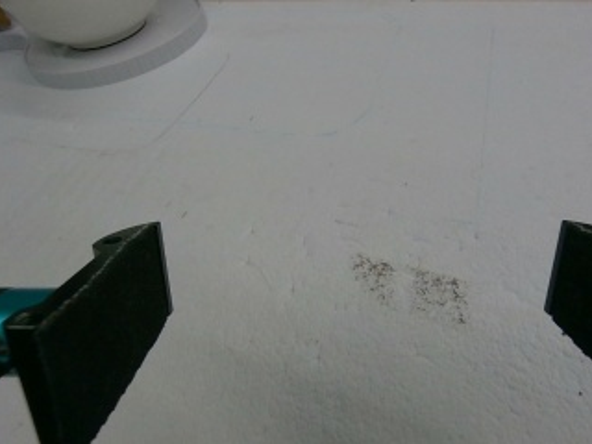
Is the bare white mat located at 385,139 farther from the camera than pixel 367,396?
yes

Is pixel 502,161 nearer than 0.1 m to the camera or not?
no

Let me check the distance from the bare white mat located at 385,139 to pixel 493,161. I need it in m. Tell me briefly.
They're about 0.060 m apart.

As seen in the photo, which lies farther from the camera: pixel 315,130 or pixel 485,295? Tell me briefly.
Pixel 315,130, by depth.

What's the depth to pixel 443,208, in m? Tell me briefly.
Depth: 0.194 m.

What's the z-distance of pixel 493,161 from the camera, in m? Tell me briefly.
That's 0.209 m.

